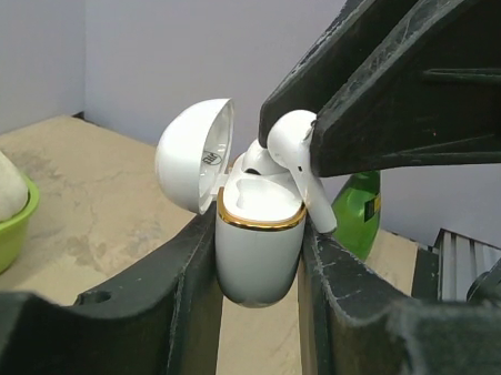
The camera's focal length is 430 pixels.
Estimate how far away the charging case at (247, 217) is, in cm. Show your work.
Physical size ≈ 5.1 cm
Endpoints: (184, 111), (289, 288)
Apparent size = √((289 − 184)² + (288 − 111)²) = 206 px
Depth = focal length × physical size / apparent size = 430 × 5.1 / 206 = 10.6 cm
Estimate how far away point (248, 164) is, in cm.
11.8
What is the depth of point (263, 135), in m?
0.12
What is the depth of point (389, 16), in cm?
12.7
